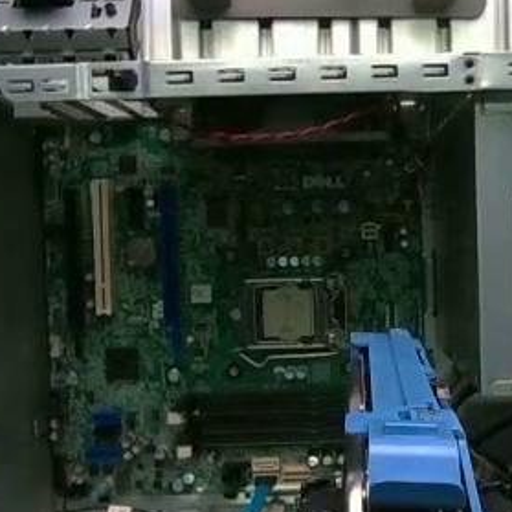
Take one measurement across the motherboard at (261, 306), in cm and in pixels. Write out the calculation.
Actual size ~ 24.5 cm
Endpoints: (48, 313), (424, 302)
Apparent size = sqrt((424 - 48)**2 + (313 - 302)**2) = 376 px
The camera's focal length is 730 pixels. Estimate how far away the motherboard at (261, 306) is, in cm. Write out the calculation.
Distance from the camera = focal length * actual size / apparent size = 730 * 24.5 / 376 = 47.6 cm
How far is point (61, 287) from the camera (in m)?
0.470
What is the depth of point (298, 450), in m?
0.472
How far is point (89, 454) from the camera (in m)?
0.468
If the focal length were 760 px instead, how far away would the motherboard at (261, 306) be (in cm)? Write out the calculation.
Distance from the camera = focal length * actual size / apparent size = 760 * 24.5 / 376 = 49.5 cm
